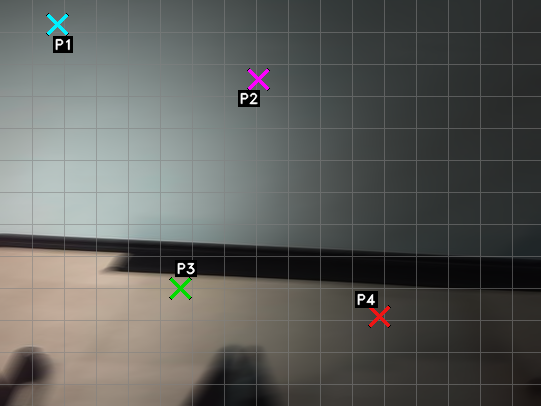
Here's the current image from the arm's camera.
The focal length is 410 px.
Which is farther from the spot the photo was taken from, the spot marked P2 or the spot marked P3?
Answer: spot marked P3
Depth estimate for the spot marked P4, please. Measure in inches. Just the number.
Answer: 21
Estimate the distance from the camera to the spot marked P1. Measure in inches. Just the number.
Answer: 18
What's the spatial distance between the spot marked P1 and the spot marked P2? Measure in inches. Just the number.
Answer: 9
